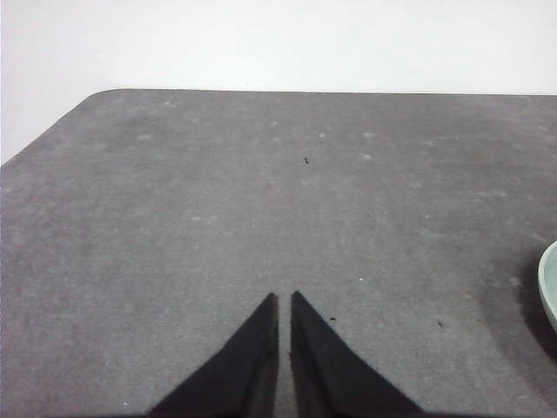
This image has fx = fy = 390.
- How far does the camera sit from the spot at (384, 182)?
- 43.5 centimeters.
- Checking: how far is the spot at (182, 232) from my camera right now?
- 34.7 centimeters.
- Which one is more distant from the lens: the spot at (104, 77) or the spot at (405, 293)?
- The spot at (104, 77).
